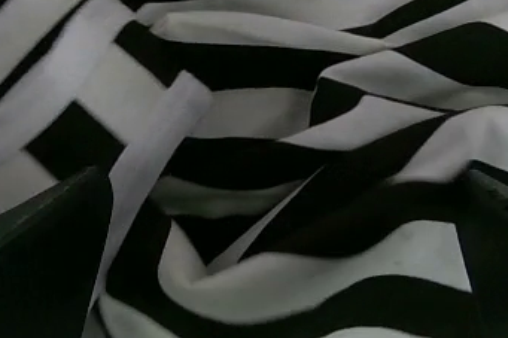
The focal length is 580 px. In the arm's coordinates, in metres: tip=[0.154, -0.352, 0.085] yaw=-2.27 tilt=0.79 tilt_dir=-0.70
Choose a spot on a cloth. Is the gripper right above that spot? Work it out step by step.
Cloth: pixel (285, 42)
Spot straight below the gripper: (285, 189)
Gap right in the image ≈ -0.001 m
Gap up in the image ≈ 0.038 m
Image right, in the arm's axes = (cos(yaw), sin(yaw)) = (cos(-2.27), sin(-2.27)) = (-0.644, -0.765)
Image up, in the arm's axes = (-sin(yaw), cos(yaw)) = (0.765, -0.644)
Move = gap right × image right + gap up × image up = -0.001 × (-0.644, -0.765) + 0.038 × (0.765, -0.644) = (0.030, -0.024) m
Target = tip + move = (0.154, -0.352) + (0.030, -0.024) = (0.184, -0.376) m
Distance to move = √(0.030² + (-0.024)²) = 0.038 m
Lined up (within 0.02 m)? 0.038 ≥ 0.02, so no
